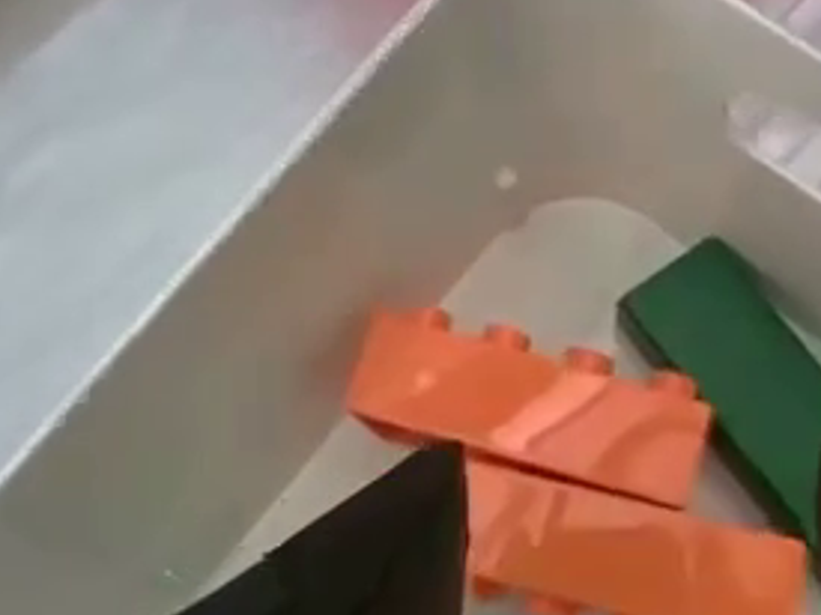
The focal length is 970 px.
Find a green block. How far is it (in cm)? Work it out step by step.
Location: (709, 329)
Endpoints: (714, 429), (811, 355)
Apparent size = sqrt((811 - 714)^2 + (429 - 355)^2) = 122 px
True size: about 2.5 cm
Distance = focal length * true size / apparent size = 970 * 2.5 / 122 = 19.9 cm
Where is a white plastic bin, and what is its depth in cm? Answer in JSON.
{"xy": [514, 168], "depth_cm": 19.9}
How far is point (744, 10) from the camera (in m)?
0.141
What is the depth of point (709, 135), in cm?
17.0
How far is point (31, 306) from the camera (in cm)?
22.5
